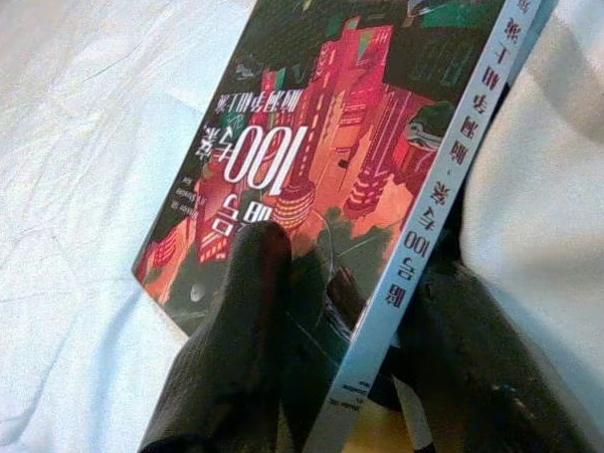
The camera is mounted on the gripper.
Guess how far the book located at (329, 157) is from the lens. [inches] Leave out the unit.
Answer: 4.4
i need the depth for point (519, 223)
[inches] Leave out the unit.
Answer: 3.0
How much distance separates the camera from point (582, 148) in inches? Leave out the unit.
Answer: 3.0
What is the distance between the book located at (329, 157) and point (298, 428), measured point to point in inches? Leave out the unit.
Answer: 2.7
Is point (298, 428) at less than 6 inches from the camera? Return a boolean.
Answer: True
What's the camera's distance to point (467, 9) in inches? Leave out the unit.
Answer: 3.5
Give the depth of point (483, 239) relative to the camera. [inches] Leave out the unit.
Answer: 3.3
